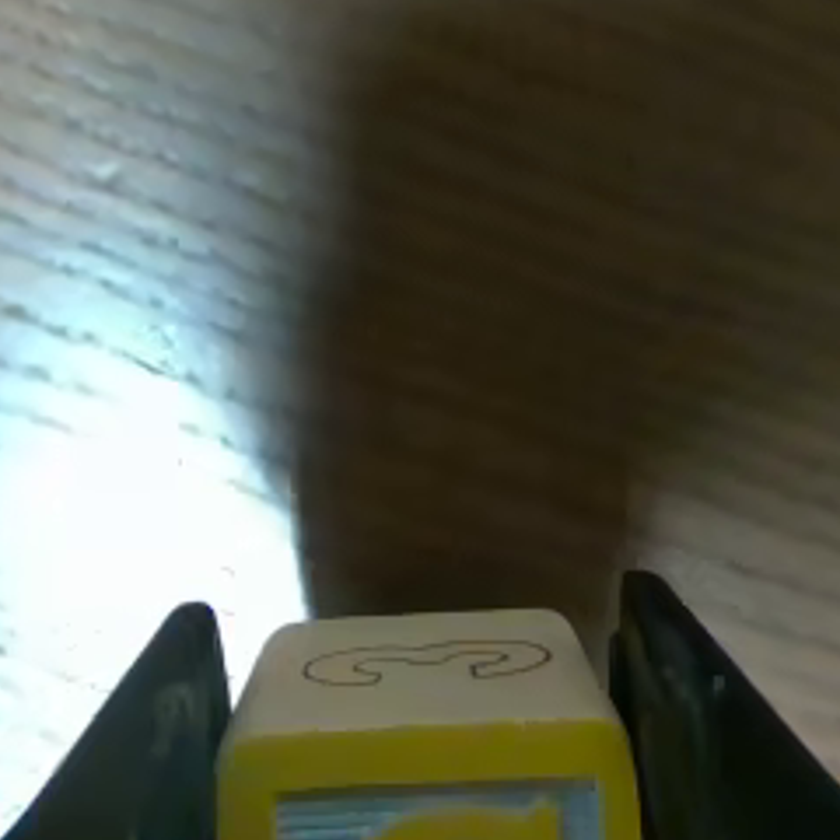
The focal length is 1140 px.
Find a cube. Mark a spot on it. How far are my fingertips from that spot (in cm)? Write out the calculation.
Where the fingertips would meet: pixel (388, 695), depth ≈ 9.5 cm
Cube: pixel (421, 768), depth ≈ 7.6 cm
Ahead = object depth − fingertip depth = 7.6 − 9.5 = -1.9 cm
Right of the fingertips ≈ 0.2 cm
Down from the fingertips ≈ -0.2 cm
Distance = √(ahead² + right² + down²) = √((-1.9)² + 0.2² + (-0.2)²) = 1.9 cm
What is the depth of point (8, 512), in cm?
11.7
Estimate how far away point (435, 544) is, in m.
0.116
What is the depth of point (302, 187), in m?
0.109
